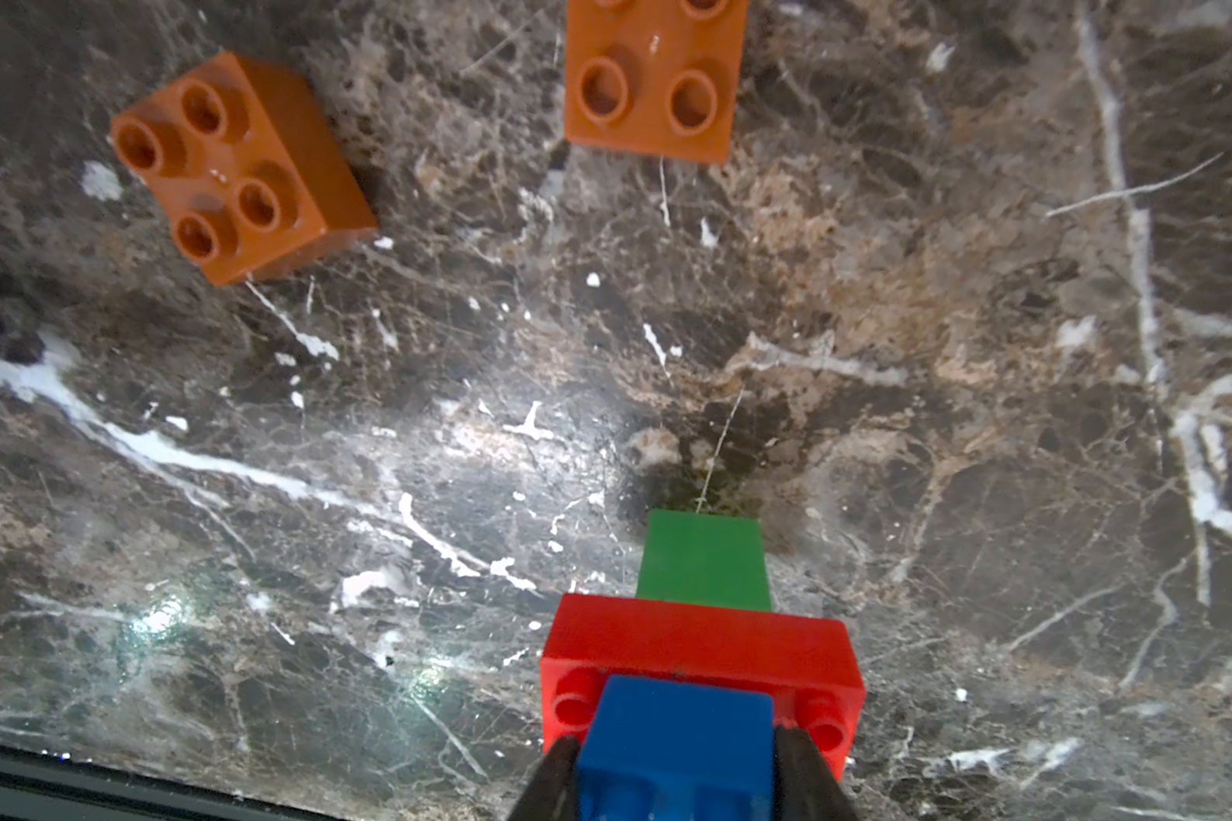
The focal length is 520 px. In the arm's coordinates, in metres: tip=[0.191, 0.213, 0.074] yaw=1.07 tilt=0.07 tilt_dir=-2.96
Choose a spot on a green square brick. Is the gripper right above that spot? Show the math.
Green square brick: pixel (706, 551)
Spot straight below the gripper: (685, 760)
Error right in the picture ≈ 0.003 m
Error up in the picture ≈ 0.009 m
Picture right, in the arm's axes = (cos(yaw), sin(yaw)) = (cos(1.07), sin(1.07)) = (0.480, 0.877)
Picture up, in the arm's axes = (-sin(yaw), cos(yaw)) = (-0.877, 0.480)
Move = error right × picture right + error up × picture up = 0.003 × (0.480, 0.877) + 0.009 × (-0.877, 0.480) = (-0.006, 0.007) m
Goal = tip + move = (0.191, 0.213) + (-0.006, 0.007) = (0.185, 0.220) m
Length of the move = √((-0.006)² + 0.007²) = 0.009 m
Lined up (within 0.02 m)? 0.009 < 0.02, so yes
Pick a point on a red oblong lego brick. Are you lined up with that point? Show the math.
Red oblong lego brick: pixel (788, 657)
Spot straight below the gripper: (685, 760)
Error right in the picture ≈ 0.021 m
Error up in the picture ≈ 0.008 m
Picture right, in the arm's axes = (cos(yaw), sin(yaw)) = (cos(1.07), sin(1.07)) = (0.480, 0.877)
Picture up, in the arm's axes = (-sin(yaw), cos(yaw)) = (-0.877, 0.480)
Move = error right × picture right + error up × picture up = 0.021 × (0.480, 0.877) + 0.008 × (-0.877, 0.480) = (0.003, 0.022) m
Goal = tip + move = (0.191, 0.213) + (0.003, 0.022) = (0.194, 0.235) m
Length of the move = √(0.003² + 0.022²) = 0.022 m
Lined up (within 0.02 m)? 0.022 ≥ 0.02, so no
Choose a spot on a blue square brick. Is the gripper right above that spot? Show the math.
Blue square brick: pixel (675, 758)
Spot straight below the gripper: (685, 760)
Error right in the picture ≈ -0.002 m
Error up in the picture ≈ 0.009 m
Picture right, in the arm's axes = (cos(yaw), sin(yaw)) = (cos(1.07), sin(1.07)) = (0.480, 0.877)
Picture up, in the arm's axes = (-sin(yaw), cos(yaw)) = (-0.877, 0.480)
Move = error right × picture right + error up × picture up = -0.002 × (0.480, 0.877) + 0.009 × (-0.877, 0.480) = (-0.009, 0.003) m
Goal = tip + move = (0.191, 0.213) + (-0.009, 0.003) = (0.182, 0.216) m
Length of the move = √((-0.009)² + 0.003²) = 0.009 m
Lined up (within 0.02 m)? 0.009 < 0.02, so yes
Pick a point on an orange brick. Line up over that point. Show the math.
Orange brick: pixel (225, 140)
Spot straight below the gripper: (685, 760)
Error right in the picture ≈ -0.092 m
Error up in the picture ≈ 0.097 m
Picture right, in the arm's axes = (cos(yaw), sin(yaw)) = (cos(1.07), sin(1.07)) = (0.480, 0.877)
Picture up, in the arm's axes = (-sin(yaw), cos(yaw)) = (-0.877, 0.480)
Move = error right × picture right + error up × picture up = -0.092 × (0.480, 0.877) + 0.097 × (-0.877, 0.480) = (-0.129, -0.034) m
Goal = tip + move = (0.191, 0.213) + (-0.129, -0.034) = (0.062, 0.179) m
Length of the move = √((-0.129)² + (-0.034)²) = 0.133 m
Already lined up (within 0.02 m)? 0.133 ≥ 0.02, so no
